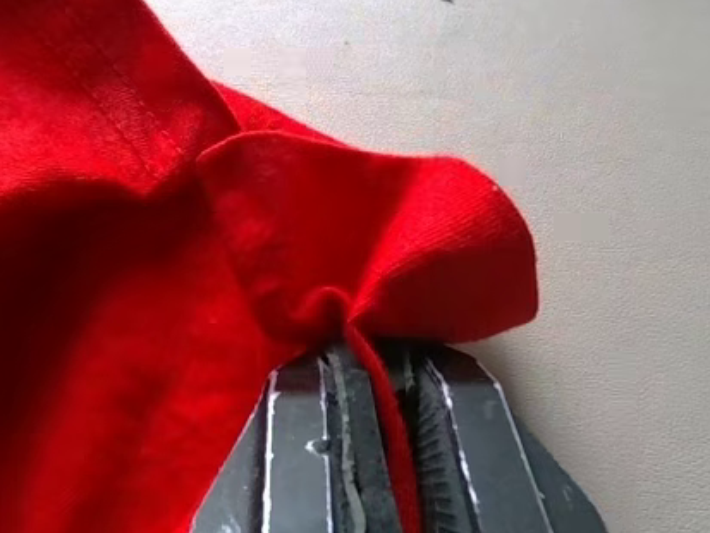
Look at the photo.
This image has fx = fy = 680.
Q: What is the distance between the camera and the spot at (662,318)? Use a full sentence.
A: The distance from the camera to the spot at (662,318) is 114mm.
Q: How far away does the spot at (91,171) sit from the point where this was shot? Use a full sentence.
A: The spot at (91,171) is at a depth of 99mm.
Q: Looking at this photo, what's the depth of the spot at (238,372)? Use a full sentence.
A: From the lens, the spot at (238,372) is about 97mm away.
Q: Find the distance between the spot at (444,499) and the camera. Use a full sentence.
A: The depth of the spot at (444,499) is 69mm.
